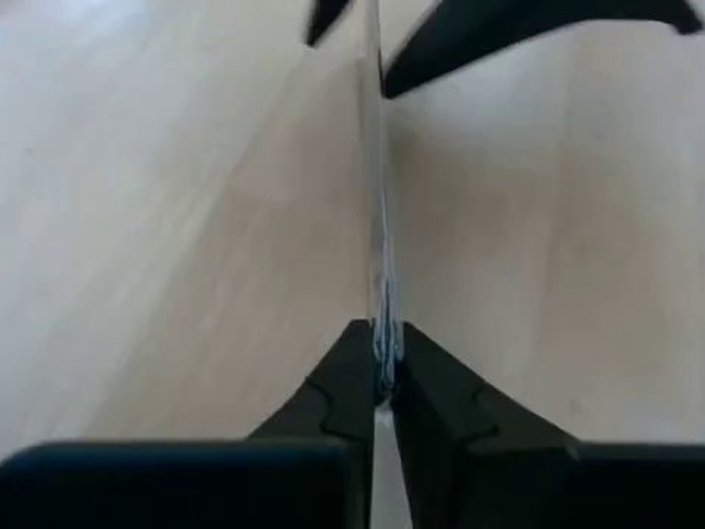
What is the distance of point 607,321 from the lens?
13.5cm

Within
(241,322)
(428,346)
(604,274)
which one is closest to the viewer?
(428,346)

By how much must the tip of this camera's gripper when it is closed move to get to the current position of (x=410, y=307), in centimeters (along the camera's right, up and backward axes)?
(0.8, 0.7, -1.8)

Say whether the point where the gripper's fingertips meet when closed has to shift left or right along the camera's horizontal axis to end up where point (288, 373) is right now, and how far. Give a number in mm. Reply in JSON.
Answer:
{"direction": "left", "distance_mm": 23}

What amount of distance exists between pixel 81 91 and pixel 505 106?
13.8 cm

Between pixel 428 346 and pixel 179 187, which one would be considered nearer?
pixel 428 346

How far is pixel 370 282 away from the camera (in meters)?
0.128

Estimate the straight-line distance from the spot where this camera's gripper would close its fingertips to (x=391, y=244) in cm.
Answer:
3.5

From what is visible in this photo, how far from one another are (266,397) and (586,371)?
8.4cm

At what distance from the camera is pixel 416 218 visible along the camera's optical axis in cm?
14.0

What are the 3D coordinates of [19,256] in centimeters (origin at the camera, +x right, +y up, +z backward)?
(-8.4, 0.2, -11.6)

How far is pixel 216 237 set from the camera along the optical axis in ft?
0.418

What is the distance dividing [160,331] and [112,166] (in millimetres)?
52

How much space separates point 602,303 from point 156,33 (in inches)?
6.50

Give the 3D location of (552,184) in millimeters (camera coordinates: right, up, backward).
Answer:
(64, 26, -154)

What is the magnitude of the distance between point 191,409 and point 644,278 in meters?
0.132

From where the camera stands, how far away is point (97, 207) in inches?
4.94

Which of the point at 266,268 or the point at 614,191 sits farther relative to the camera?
the point at 614,191

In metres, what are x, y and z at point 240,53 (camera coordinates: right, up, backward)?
(-0.038, 0.071, -0.159)

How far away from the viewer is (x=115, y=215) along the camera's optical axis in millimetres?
126

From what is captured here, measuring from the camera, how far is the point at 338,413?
0.065 m

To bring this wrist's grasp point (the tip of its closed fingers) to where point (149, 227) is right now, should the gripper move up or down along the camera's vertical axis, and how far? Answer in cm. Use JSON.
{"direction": "up", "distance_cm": 2.8}

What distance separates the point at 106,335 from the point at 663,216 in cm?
16.8

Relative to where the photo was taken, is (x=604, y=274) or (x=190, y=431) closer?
(x=190, y=431)

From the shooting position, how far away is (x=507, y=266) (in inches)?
5.43

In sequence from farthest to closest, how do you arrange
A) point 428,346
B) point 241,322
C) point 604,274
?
point 604,274
point 241,322
point 428,346

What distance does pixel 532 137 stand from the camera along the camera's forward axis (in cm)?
16.3
